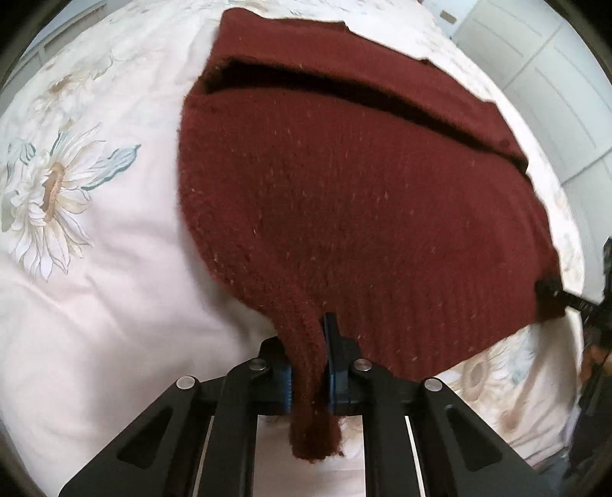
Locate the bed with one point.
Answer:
(96, 268)

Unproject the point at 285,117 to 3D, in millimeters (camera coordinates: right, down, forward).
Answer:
(-15, -96, 141)

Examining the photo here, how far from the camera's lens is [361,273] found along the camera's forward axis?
0.414 feet

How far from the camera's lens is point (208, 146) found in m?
0.122

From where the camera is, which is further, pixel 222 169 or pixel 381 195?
pixel 381 195

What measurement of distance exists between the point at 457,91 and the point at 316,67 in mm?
267

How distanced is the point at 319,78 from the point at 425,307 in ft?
0.627

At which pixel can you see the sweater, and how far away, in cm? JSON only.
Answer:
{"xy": [344, 199], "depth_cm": 13.4}

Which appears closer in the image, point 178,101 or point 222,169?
point 222,169

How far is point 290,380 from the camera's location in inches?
2.89

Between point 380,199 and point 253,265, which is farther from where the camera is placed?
point 380,199

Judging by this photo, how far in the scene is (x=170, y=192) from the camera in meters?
0.127

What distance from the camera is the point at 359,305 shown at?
12.1 cm

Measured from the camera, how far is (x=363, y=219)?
0.134m

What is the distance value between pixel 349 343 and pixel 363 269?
0.158 ft

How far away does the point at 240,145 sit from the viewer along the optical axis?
12.7 centimetres

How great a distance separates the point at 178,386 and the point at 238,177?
0.106 m

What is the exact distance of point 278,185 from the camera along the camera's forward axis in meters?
0.127

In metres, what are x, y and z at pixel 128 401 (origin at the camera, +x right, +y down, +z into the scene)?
(-0.102, 0.082, 0.085)
